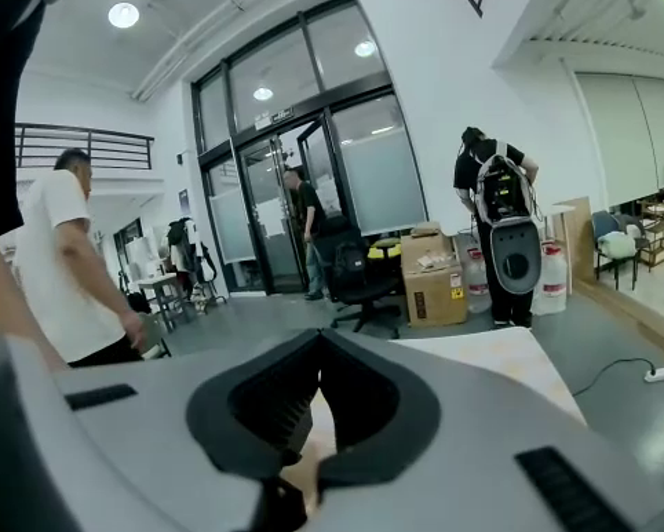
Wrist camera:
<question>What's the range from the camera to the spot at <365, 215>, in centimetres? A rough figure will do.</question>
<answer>The spot at <365, 215> has a depth from the camera of 259 centimetres.</answer>
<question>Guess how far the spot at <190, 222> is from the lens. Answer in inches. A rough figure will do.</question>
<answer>In this image, the depth of the spot at <190, 222> is roughly 117 inches.</answer>
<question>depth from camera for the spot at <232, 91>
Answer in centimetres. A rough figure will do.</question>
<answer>The estimated depth of the spot at <232, 91> from the camera is 258 centimetres.</answer>
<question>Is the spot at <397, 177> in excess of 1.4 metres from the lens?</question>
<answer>Yes.</answer>
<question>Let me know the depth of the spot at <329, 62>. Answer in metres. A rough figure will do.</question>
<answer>Seen from the camera, the spot at <329, 62> lies at a depth of 2.04 metres.</answer>
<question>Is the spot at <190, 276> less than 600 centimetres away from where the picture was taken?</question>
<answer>Yes.</answer>
